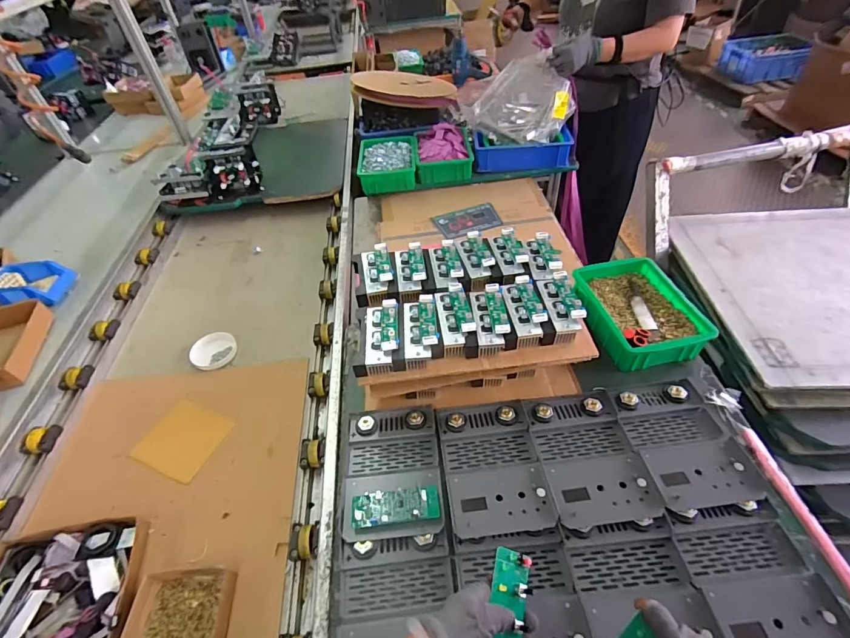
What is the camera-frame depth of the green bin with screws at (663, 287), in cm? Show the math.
Edges: (589, 264), (681, 362)
Actual span across the view ≈ 28.2 cm
Span in pixels = √((681 − 589)² + (362 − 264)²) = 134 px
Focal length ≈ 420 px
Distance from the camera = focal length × actual span / span in pixels = 420 × 28.2 / 134 = 88.4 cm
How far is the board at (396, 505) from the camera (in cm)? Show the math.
Edges: (351, 513), (439, 500)
Actual span across the view ≈ 13.3 cm
Span in pixels = √((439 − 351)² + (513 − 500)²) = 89 px
Distance from the camera = focal length × actual span / span in pixels = 420 × 13.3 / 89 = 62.8 cm
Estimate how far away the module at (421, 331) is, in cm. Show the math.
Edges: (420, 295), (421, 364)
Actual span across the view ≈ 11.8 cm
Span in pixels = √((421 − 420)² + (364 − 295)²) = 69 px
Distance from the camera = focal length × actual span / span in pixels = 420 × 11.8 / 69 = 71.8 cm
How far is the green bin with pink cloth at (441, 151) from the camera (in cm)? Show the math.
Edges: (444, 121), (444, 185)
Actual span across the view ≈ 21.1 cm
Span in pixels = 185 − 121 = 64 px
Distance from the camera = focal length × actual span / span in pixels = 420 × 21.1 / 64 = 138.5 cm
